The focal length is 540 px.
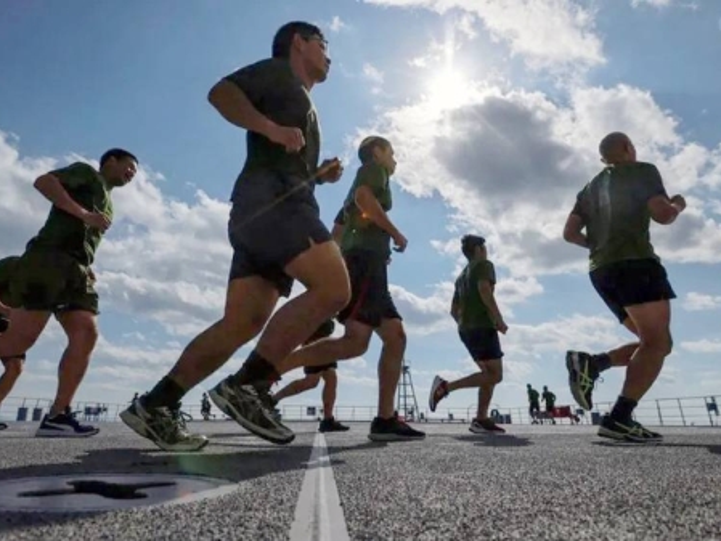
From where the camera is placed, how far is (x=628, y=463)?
7.87 ft

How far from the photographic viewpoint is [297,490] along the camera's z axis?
152 centimetres

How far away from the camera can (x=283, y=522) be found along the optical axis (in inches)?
43.3

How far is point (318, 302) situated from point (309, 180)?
681mm

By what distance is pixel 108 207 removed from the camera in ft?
15.7

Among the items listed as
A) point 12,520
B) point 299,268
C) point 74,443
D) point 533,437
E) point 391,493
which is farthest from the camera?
point 533,437

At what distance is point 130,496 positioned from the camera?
1.40 metres

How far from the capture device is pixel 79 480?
1.59 metres

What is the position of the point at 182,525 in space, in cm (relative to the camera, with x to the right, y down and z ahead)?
(-35, 51, 105)

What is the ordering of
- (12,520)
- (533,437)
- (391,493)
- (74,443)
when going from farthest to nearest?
(533,437) > (74,443) > (391,493) > (12,520)

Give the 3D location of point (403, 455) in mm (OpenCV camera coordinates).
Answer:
(216, 944, 2807)

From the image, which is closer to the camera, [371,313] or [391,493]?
[391,493]

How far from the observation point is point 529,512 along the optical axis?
4.18 ft

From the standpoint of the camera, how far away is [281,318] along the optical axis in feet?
8.96

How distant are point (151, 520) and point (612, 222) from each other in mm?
4221

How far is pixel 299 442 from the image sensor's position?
4.01 m

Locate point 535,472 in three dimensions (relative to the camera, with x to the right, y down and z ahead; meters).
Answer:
(0.64, 0.74, 2.05)

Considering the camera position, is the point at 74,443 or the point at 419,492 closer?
the point at 419,492

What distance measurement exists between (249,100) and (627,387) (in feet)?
11.2

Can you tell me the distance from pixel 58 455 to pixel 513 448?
2553mm

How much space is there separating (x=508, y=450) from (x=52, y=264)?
3730 mm

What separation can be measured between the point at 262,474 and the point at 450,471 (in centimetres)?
73
